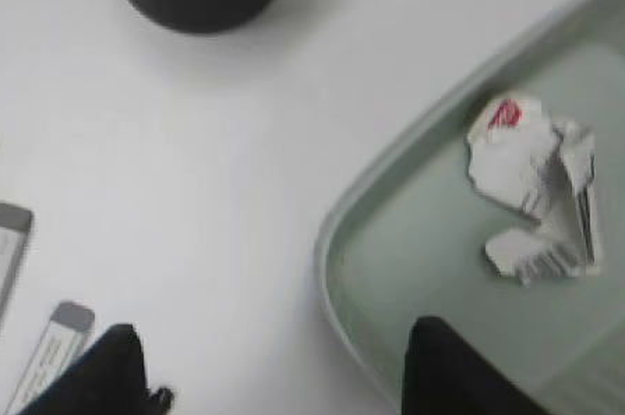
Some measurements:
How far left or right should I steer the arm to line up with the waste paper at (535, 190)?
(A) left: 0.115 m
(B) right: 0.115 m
B
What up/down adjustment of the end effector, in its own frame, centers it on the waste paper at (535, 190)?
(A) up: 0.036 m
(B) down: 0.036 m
B
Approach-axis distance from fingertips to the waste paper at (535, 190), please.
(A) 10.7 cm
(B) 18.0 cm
B
